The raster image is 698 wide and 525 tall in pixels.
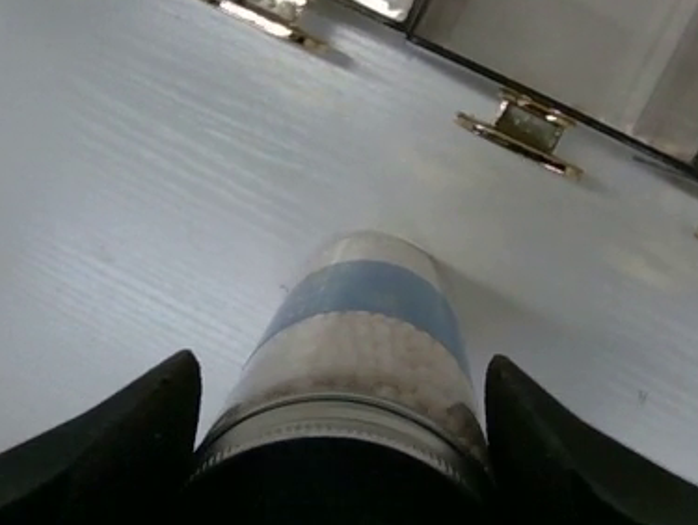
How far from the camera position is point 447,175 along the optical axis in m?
0.246

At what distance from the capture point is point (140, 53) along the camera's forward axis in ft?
0.812

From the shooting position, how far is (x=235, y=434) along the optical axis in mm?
116

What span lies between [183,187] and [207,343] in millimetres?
57

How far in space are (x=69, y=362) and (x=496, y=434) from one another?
198 millimetres

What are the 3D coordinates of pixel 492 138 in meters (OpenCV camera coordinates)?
(0.040, -0.034, 0.202)

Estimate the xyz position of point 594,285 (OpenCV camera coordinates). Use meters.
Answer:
(0.085, 0.008, 0.249)

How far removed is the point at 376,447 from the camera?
10.8 cm

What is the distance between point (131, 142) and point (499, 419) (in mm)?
178

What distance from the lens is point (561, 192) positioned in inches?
9.59

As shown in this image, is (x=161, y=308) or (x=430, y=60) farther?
(x=161, y=308)

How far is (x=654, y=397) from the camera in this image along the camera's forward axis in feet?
0.838

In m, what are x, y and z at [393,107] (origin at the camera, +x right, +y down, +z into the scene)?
(0.015, -0.051, 0.243)

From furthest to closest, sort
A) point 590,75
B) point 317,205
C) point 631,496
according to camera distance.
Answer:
1. point 317,205
2. point 590,75
3. point 631,496

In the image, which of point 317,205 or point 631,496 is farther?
point 317,205

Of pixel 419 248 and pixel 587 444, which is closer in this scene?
pixel 587 444

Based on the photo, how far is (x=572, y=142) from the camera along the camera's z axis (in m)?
0.239

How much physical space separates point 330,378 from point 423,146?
133mm

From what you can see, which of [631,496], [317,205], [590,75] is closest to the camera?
[631,496]

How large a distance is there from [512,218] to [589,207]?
0.084 feet

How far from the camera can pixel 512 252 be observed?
250 mm

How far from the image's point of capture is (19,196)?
0.864 feet
